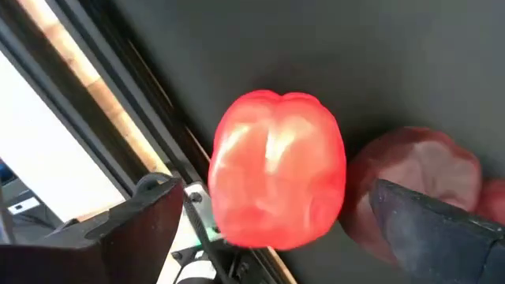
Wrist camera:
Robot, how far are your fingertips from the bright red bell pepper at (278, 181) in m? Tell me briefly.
0.008 m from the fingertips.
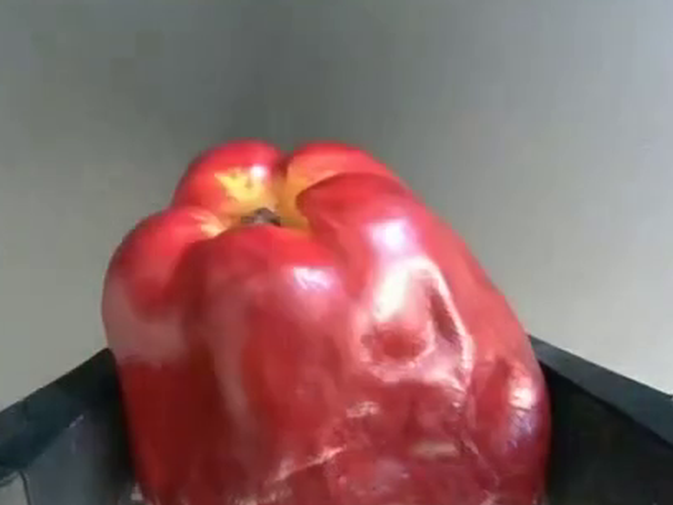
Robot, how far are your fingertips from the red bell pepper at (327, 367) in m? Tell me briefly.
0.043 m from the fingertips.
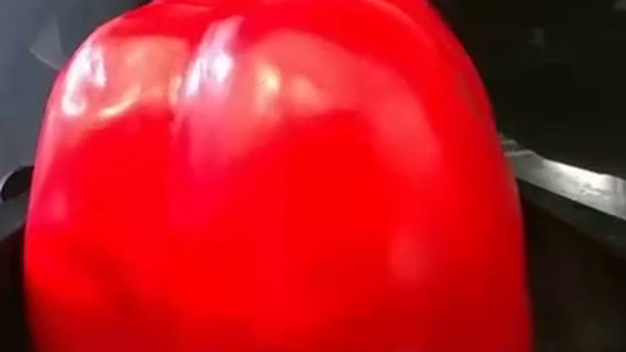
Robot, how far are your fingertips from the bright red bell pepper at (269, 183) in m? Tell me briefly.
0.039 m from the fingertips.
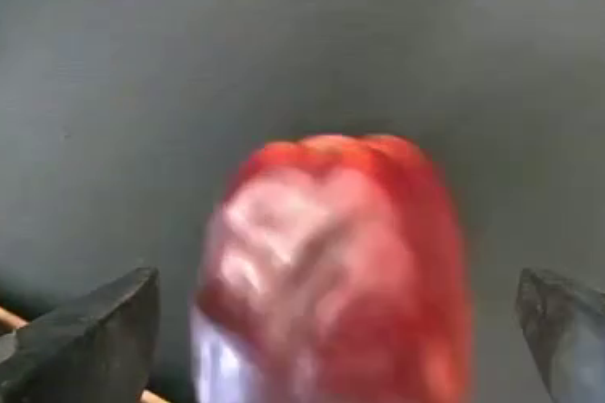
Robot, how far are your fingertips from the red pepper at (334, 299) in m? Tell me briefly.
0.005 m from the fingertips.
